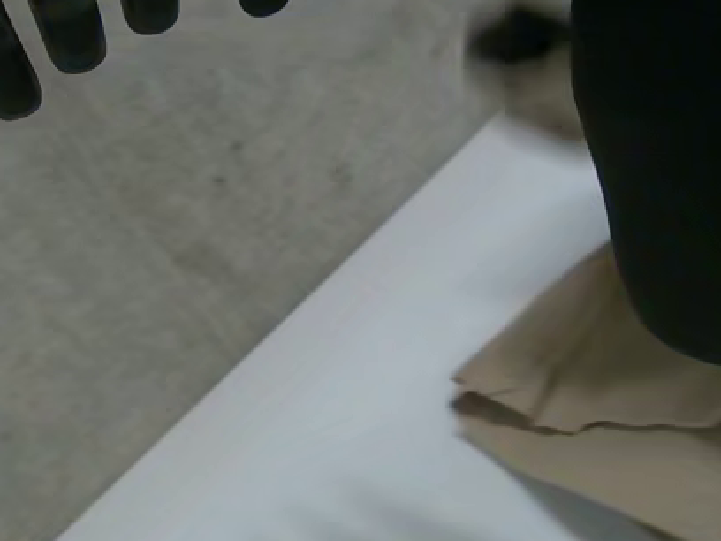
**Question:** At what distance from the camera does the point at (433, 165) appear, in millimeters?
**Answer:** 818

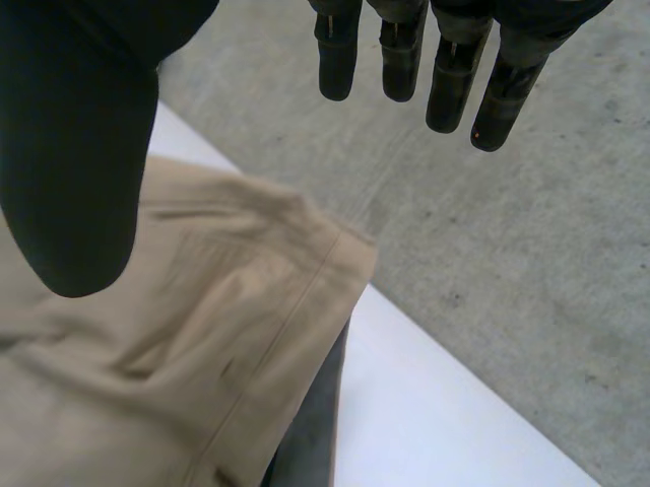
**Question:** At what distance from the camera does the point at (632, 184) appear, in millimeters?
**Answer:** 503

